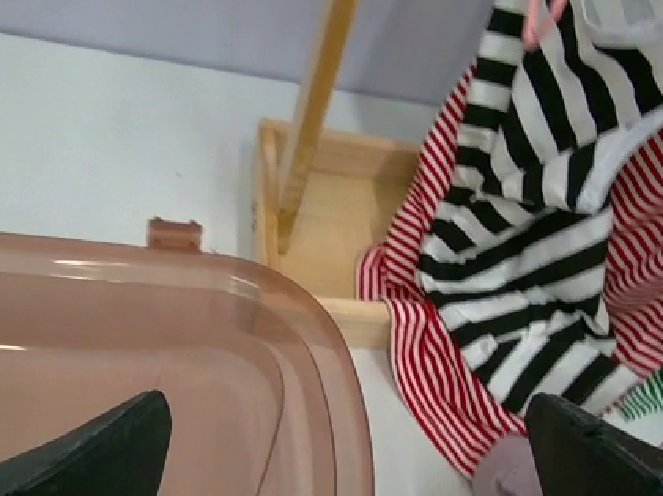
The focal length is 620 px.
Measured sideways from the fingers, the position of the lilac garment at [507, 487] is 11 cm to the right.
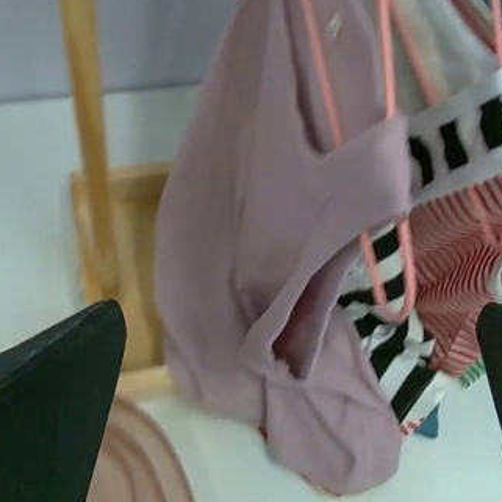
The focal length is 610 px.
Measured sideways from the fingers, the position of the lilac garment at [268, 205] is 3 cm to the left.
